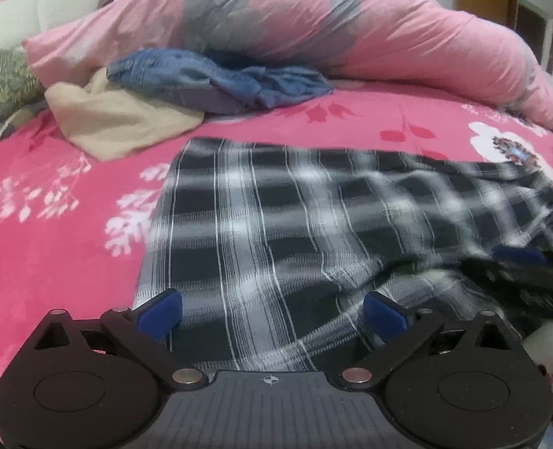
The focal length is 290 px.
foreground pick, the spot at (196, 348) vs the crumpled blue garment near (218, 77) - the spot at (196, 348)
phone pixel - not in the image
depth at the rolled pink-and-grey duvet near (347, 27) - 45.0 centimeters
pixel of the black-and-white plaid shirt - (309, 222)
